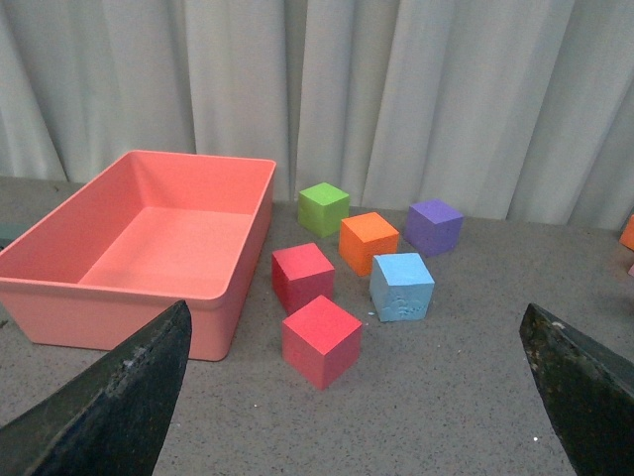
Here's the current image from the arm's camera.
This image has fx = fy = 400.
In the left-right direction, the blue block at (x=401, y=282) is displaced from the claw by 0.091 m right.
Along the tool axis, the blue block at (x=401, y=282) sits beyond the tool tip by 0.299 m.
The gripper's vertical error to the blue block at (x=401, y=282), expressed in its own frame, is 0.200 m down.
